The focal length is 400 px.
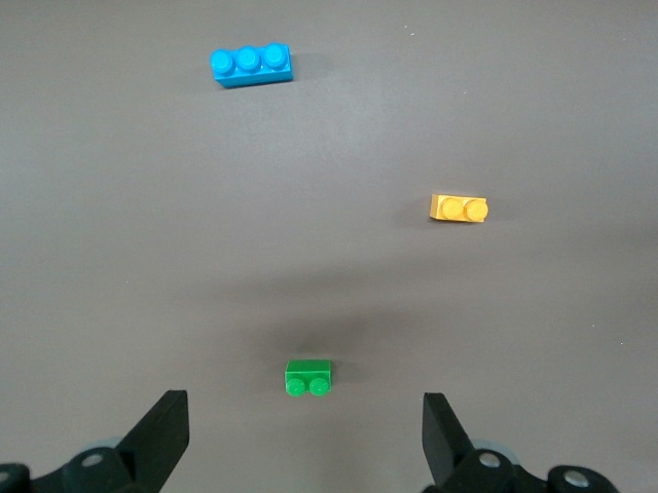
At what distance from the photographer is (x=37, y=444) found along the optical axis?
1.992ft

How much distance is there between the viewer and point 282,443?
2.003ft

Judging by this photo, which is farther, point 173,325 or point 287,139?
point 173,325

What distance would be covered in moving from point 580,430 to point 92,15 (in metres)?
0.907

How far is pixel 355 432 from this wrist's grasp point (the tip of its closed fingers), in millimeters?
497

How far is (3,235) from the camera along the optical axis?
55.0 cm

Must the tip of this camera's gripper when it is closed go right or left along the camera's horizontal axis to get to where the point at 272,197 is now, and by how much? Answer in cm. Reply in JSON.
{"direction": "left", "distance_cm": 7.1}

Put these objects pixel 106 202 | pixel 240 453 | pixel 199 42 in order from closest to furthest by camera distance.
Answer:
1. pixel 199 42
2. pixel 106 202
3. pixel 240 453

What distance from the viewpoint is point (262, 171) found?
1.768 feet

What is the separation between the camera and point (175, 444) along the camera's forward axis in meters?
0.142

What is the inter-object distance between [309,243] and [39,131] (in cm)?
39.0

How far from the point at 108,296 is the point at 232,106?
32.1 cm

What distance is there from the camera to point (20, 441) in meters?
0.606

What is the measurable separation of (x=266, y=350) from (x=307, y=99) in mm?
357

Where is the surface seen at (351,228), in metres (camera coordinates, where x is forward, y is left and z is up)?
(0.553, -0.026, 0.031)

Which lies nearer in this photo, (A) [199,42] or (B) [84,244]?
(A) [199,42]

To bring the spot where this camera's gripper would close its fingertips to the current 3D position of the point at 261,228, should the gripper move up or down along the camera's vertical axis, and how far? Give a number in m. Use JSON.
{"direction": "up", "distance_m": 0.093}

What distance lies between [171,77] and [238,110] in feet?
0.313

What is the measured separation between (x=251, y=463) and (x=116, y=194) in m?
0.449

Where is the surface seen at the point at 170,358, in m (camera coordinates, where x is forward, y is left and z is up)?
(0.584, 0.239, -0.159)

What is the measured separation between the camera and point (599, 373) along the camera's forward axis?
1.950 feet

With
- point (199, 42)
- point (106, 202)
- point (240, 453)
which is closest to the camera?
point (199, 42)

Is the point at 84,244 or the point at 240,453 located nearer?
the point at 84,244

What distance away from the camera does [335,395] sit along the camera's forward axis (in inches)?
23.51

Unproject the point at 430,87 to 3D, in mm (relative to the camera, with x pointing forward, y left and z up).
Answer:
(522, -129, 215)

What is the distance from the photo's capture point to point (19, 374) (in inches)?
23.08

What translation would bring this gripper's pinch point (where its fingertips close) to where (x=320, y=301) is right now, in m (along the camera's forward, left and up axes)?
(0.407, 0.007, -0.010)
